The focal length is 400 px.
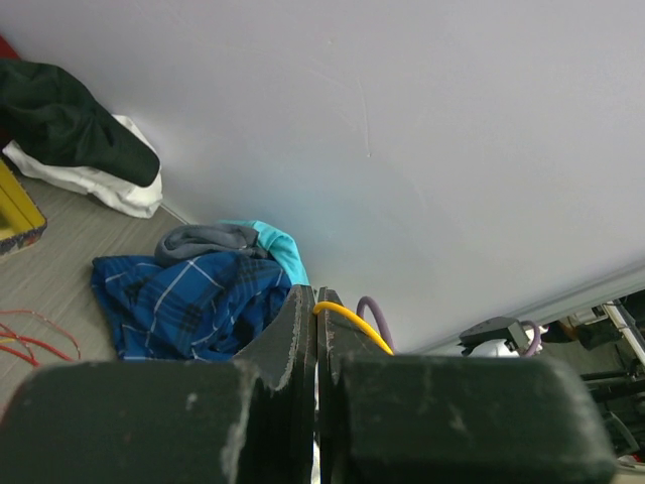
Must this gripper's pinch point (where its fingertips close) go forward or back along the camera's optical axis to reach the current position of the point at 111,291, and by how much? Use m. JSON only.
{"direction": "forward", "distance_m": 0.353}

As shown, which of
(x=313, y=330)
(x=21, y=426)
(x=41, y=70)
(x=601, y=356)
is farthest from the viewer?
(x=601, y=356)

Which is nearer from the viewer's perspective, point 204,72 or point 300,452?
point 300,452

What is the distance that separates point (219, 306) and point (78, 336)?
18.1 cm

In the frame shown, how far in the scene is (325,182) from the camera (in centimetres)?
64.4

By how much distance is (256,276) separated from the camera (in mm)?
529

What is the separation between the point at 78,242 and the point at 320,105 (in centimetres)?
39.4

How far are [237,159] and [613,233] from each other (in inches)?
23.39

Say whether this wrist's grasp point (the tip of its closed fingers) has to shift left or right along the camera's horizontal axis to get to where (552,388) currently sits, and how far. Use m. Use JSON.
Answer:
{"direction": "right", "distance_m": 0.022}

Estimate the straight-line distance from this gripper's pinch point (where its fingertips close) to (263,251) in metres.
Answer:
0.46

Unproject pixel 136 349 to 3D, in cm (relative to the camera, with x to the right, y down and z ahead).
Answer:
(-24.1, 13.6, 50.7)

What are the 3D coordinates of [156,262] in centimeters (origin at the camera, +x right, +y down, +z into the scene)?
(-23.0, 2.6, 54.4)

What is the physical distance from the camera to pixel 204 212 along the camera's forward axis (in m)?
0.74

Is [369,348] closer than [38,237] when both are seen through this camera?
Yes

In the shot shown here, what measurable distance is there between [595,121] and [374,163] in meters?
0.29

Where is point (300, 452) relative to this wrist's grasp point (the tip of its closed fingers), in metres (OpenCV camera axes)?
(-0.001, 0.018, -0.081)

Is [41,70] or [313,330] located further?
[41,70]

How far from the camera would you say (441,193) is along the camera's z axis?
24.02 inches

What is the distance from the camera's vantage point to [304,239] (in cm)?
73.6

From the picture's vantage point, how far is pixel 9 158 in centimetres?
54.1

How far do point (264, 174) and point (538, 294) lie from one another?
52.6 centimetres

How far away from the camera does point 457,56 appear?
1.580 feet

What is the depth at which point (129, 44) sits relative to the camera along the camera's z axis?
560 millimetres

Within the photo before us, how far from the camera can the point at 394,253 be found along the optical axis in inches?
28.05

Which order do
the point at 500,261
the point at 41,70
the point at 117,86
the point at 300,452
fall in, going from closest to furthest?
the point at 300,452 < the point at 41,70 < the point at 117,86 < the point at 500,261

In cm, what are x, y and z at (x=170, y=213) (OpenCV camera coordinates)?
(-26.4, -5.3, 68.2)

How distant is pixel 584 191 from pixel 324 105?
389 millimetres
